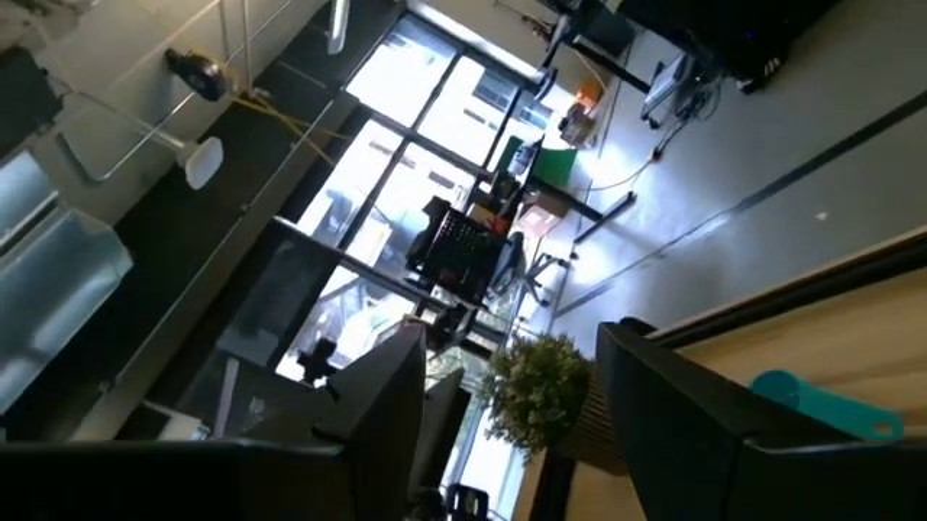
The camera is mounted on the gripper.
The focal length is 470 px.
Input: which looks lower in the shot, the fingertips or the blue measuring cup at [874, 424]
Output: The blue measuring cup at [874, 424].
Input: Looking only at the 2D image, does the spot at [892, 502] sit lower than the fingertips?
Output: Yes.
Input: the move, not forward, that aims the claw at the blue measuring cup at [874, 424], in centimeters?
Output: Right 30.6 cm; down 19.4 cm.
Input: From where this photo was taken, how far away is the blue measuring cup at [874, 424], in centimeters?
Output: 36.6 cm.
